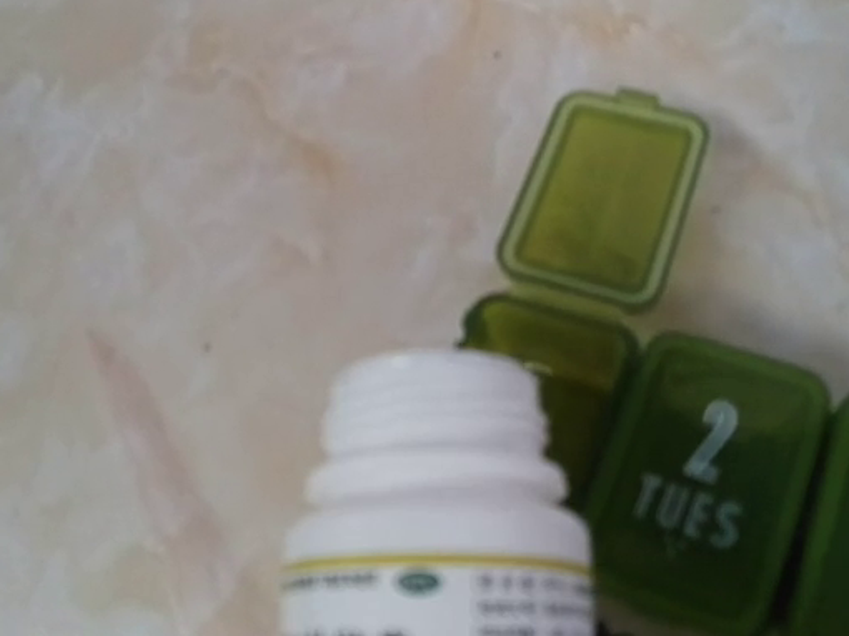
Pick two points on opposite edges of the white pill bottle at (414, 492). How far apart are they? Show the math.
True size ≈ 2.7 cm
Opposite edges: (307, 492), (565, 492)
Size in pixels = 565 - 307 = 258 px
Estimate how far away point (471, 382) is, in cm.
8.9
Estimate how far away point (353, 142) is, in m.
0.190
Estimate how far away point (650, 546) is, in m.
0.109
